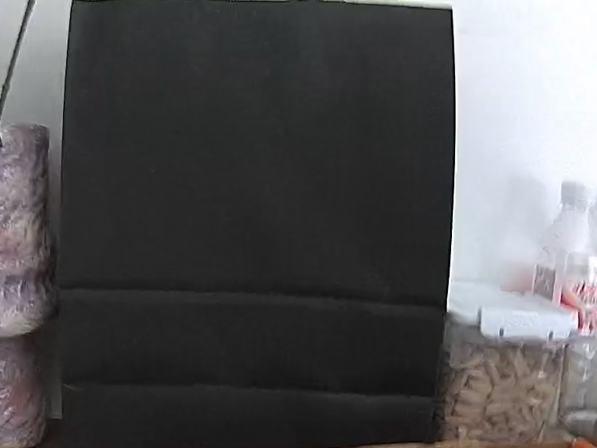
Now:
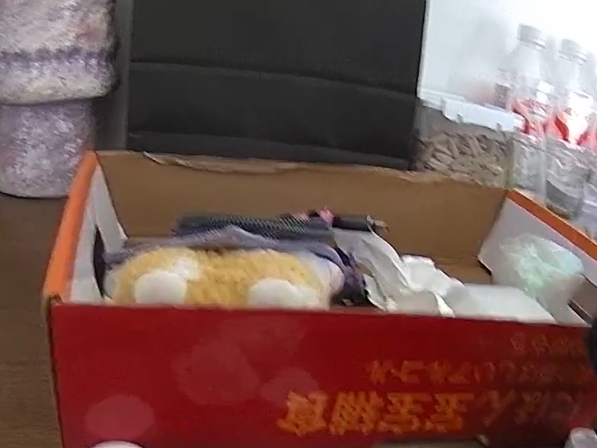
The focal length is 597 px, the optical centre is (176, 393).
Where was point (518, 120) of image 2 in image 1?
[571, 318]
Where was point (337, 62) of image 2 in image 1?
[336, 273]
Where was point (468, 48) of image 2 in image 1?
[501, 221]
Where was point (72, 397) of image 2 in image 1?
out of view
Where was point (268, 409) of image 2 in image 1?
out of view
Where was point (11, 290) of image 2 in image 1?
out of view
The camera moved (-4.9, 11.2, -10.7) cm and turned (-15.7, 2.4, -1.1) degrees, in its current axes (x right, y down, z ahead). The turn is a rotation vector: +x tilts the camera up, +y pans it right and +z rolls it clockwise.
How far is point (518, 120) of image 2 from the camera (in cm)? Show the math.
Same point in image 1: (571, 318)
Lens distortion: too large to triangulate
Depth ≈ 45.1 cm
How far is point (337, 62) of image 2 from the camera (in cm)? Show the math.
Same point in image 1: (336, 273)
Lens distortion: too large to triangulate
Depth ≈ 43.9 cm
